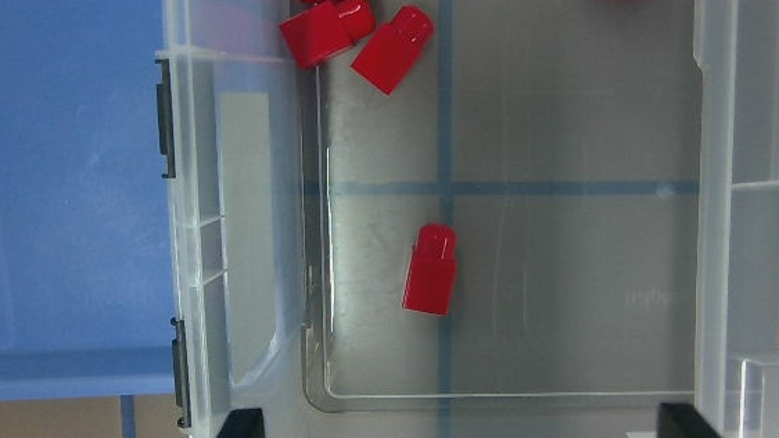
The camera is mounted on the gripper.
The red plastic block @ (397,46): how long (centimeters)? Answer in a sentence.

The physical length of the red plastic block @ (397,46) comes to roughly 5.7 centimetres.

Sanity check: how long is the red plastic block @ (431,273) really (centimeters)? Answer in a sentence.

Measured along its longest side, the red plastic block @ (431,273) is about 6.1 centimetres.

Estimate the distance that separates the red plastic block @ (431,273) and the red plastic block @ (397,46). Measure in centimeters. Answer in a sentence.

The red plastic block @ (431,273) and the red plastic block @ (397,46) are 15.5 centimetres apart.

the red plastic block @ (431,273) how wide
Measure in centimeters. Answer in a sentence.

To grasp the red plastic block @ (431,273), the gripper must open about 3.1 centimetres.

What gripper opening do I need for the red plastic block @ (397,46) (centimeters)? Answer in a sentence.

The breadth of the red plastic block @ (397,46) is about 3.0 centimetres.

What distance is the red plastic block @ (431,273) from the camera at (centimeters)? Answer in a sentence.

Seen from the camera, the red plastic block @ (431,273) lies at a depth of 44.4 centimetres.

